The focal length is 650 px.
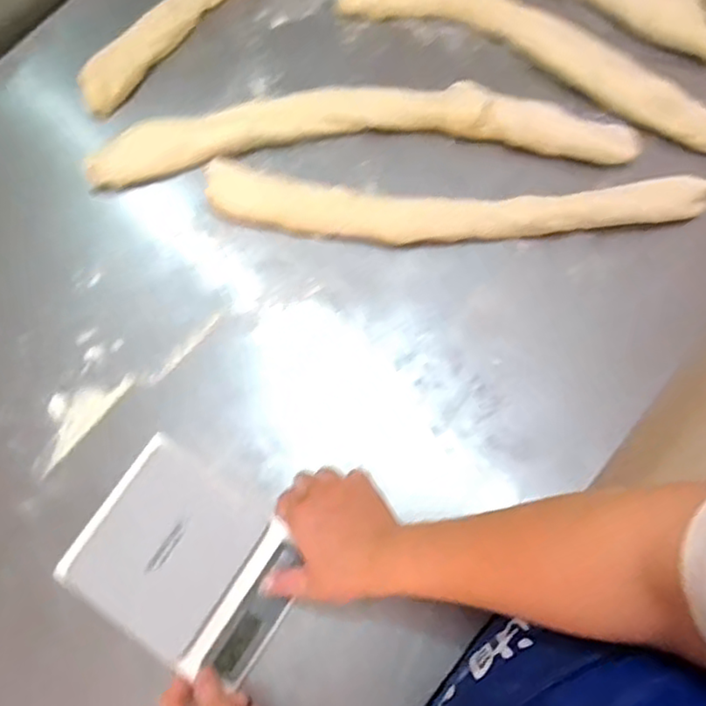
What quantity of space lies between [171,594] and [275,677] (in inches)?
4.54

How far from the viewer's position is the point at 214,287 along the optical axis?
669mm

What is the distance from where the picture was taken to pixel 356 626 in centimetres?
56.1

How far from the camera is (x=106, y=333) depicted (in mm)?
657

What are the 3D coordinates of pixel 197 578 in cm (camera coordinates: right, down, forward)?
(-13.2, 19.2, 55.7)

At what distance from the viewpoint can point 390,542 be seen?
478 millimetres

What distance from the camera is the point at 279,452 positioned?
61.4 centimetres

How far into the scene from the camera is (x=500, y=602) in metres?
0.422

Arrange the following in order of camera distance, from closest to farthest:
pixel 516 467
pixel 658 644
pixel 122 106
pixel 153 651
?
1. pixel 658 644
2. pixel 153 651
3. pixel 516 467
4. pixel 122 106

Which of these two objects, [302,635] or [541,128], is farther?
[541,128]

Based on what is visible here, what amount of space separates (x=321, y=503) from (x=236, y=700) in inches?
6.93

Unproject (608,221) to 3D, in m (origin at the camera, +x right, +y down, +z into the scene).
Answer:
(0.254, -0.131, 0.650)

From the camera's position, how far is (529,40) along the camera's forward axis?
70.9 cm

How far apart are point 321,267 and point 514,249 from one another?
0.193m

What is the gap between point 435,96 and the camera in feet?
2.244

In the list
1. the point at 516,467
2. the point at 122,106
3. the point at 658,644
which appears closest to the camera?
the point at 658,644

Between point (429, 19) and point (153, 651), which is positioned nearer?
point (153, 651)

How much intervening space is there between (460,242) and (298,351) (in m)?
0.195

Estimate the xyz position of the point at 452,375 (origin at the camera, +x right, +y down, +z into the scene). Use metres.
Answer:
(0.095, 0.021, 0.628)

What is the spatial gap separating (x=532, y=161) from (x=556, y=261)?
115 mm

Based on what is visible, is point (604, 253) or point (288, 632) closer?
point (288, 632)

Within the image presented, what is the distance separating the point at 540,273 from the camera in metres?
0.658

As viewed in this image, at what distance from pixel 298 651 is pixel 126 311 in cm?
36.5
